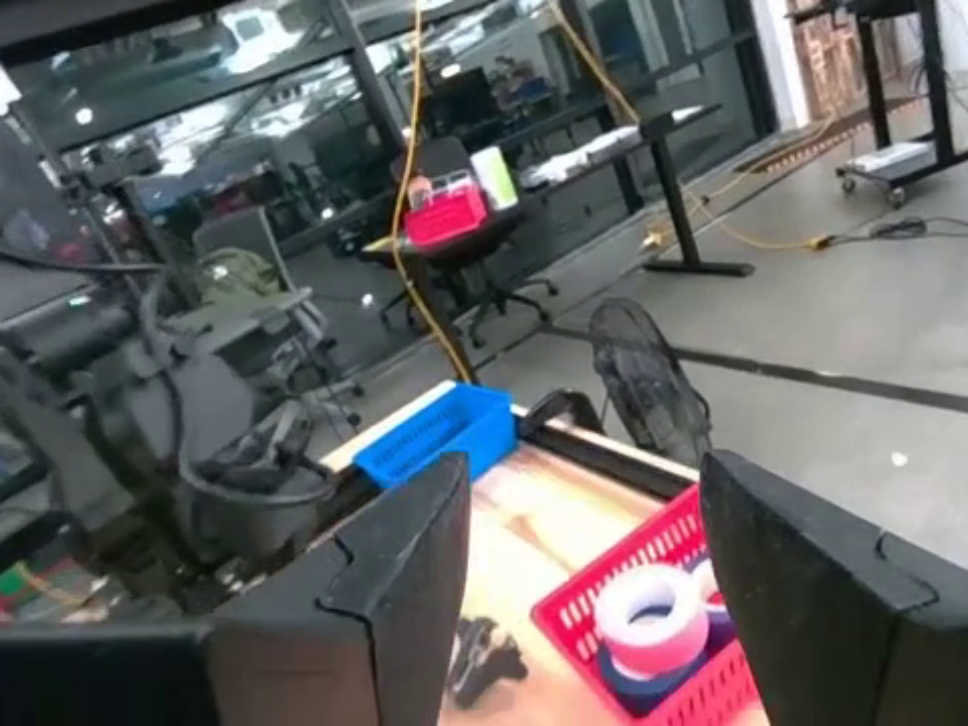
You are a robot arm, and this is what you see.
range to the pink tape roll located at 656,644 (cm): 34
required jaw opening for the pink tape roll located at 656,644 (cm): 6
